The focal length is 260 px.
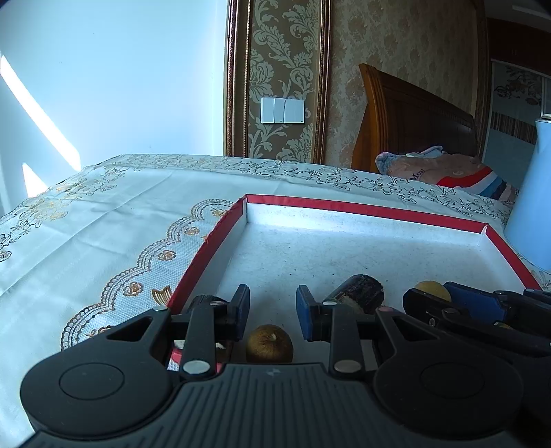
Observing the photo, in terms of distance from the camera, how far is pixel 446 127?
137.0cm

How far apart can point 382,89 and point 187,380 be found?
123.7 cm

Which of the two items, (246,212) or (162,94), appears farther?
(162,94)

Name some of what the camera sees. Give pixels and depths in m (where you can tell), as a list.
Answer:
- dark stubby cylinder (358, 293): 0.153 m
- tall white jug (534, 207)
- yellow-green round fruit (432, 288)
- small brown round fruit (269, 345): 0.127 m
- patterned white tablecloth (103, 234): 0.254 m

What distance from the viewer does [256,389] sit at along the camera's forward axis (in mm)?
52

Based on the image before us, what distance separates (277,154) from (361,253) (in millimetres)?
711

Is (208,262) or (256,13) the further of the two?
(256,13)

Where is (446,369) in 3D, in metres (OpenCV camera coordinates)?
(0.047, 0.038, 0.050)

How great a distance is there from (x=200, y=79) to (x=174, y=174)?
43.0 centimetres

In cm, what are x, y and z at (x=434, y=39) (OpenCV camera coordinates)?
(108.9, -127.4, 111.3)

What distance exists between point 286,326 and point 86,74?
841 mm

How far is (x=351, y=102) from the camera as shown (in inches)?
39.87

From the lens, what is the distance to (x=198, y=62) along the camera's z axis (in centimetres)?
64.2

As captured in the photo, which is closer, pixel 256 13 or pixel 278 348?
pixel 278 348

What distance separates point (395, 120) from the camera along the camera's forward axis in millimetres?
1029

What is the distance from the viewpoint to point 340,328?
8.0cm

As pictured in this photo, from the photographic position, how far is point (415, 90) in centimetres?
113.1

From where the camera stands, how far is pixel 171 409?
4.3cm
